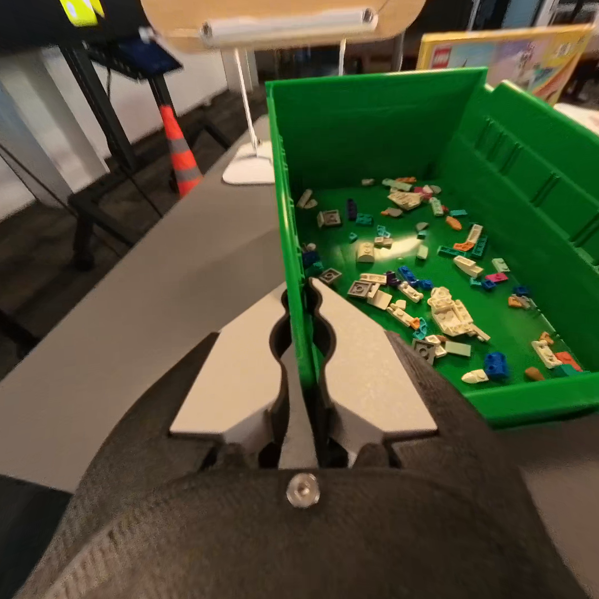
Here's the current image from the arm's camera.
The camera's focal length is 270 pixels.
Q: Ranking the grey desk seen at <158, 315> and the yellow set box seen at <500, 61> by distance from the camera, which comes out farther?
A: The yellow set box.
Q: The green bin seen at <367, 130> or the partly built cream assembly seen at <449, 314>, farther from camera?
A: The green bin.
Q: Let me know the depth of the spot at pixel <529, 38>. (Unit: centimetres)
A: 33.7 centimeters.
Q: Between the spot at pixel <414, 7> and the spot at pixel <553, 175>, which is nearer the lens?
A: The spot at pixel <553, 175>.
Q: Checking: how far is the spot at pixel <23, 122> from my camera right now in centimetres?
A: 172.9 centimeters.
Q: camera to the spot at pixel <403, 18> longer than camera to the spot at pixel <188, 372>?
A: Yes.
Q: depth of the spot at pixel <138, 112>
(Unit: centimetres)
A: 290.1 centimeters.
